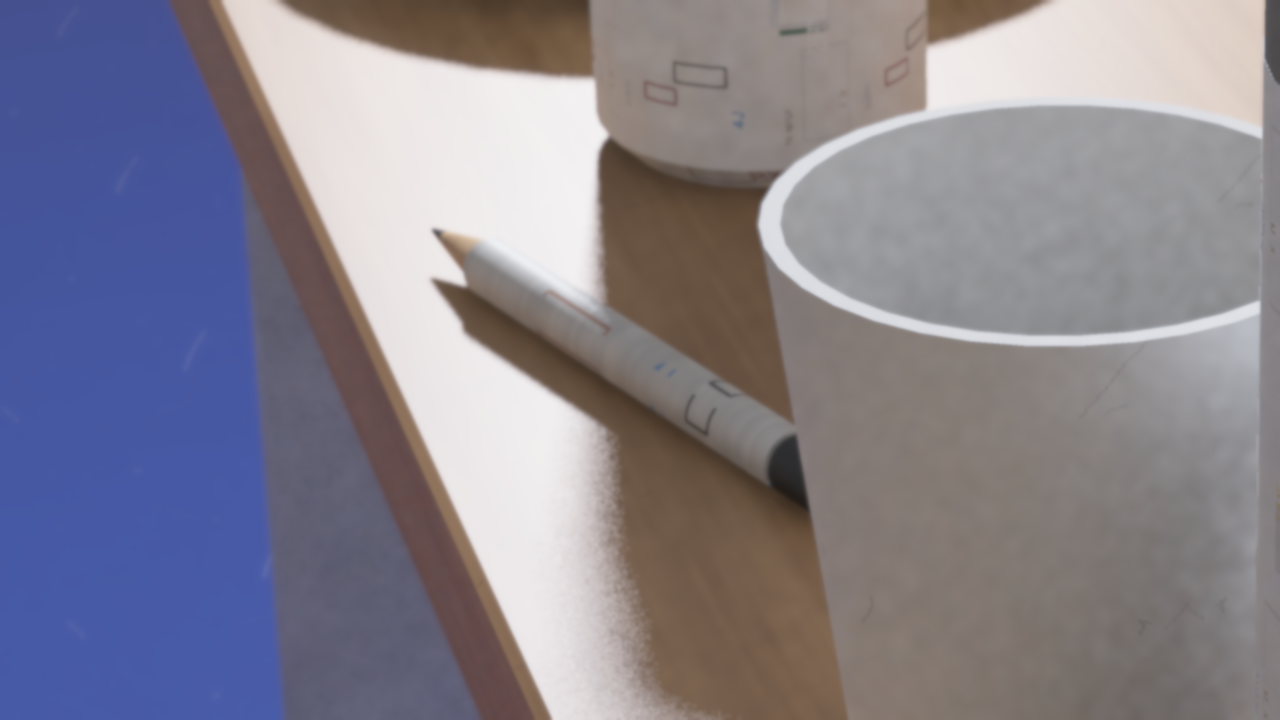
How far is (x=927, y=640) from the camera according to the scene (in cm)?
76.0

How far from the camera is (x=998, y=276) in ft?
2.64

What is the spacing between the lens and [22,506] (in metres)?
2.93

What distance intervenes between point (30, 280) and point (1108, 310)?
2.43m

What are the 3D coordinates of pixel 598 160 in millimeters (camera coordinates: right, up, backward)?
(-8, 38, -1023)

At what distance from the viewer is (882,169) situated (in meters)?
0.79

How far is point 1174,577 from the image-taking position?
748 mm

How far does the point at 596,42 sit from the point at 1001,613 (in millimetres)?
288

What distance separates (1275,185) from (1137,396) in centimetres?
6.7

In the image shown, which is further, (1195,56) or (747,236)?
(1195,56)

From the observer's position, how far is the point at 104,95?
3.45 metres

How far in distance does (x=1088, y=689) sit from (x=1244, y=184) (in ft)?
0.27

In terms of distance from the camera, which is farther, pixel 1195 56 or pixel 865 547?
pixel 1195 56

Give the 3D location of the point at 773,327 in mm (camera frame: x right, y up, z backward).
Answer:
(24, 6, -953)

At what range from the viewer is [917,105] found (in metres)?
1.02

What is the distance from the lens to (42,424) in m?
3.02
